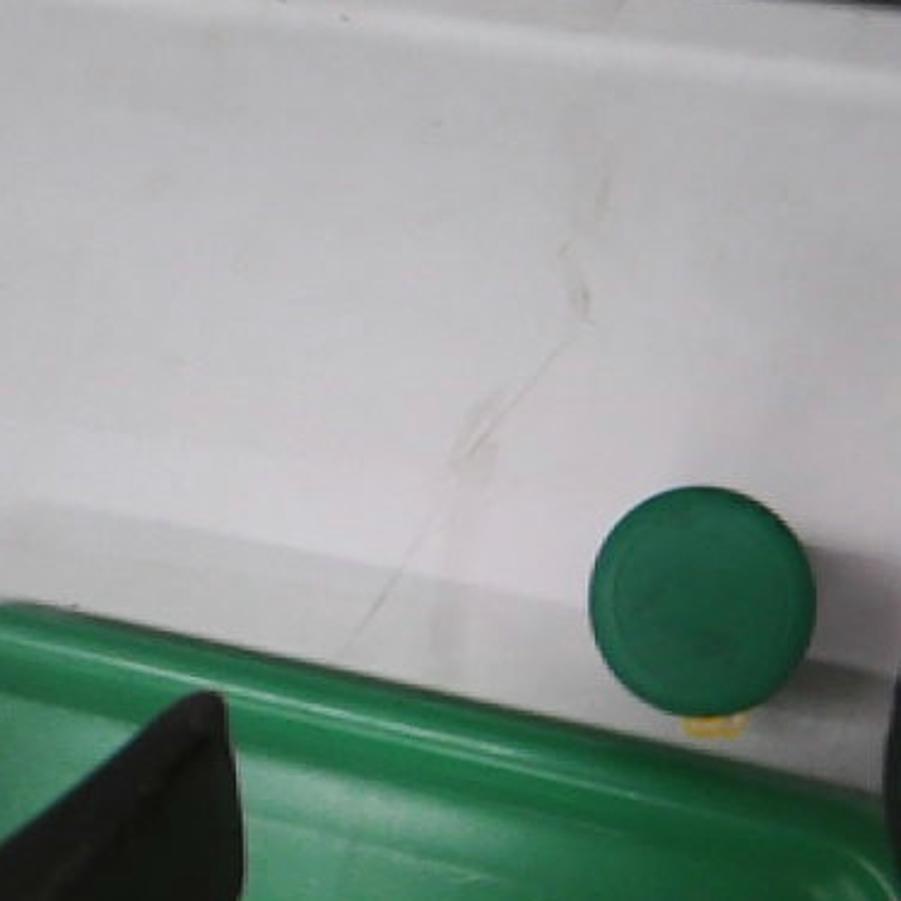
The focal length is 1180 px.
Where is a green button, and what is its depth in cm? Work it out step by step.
Location: (704, 579)
Edges: (702, 487), (702, 714)
Apparent span = 714 − 487 = 227 px
Physical span ≈ 3.8 cm
Depth = focal length × physical span ÷ apparent span = 1180 × 3.8 ÷ 227 = 19.8 cm
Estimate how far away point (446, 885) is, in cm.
26.8
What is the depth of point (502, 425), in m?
0.288
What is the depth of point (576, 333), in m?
0.291
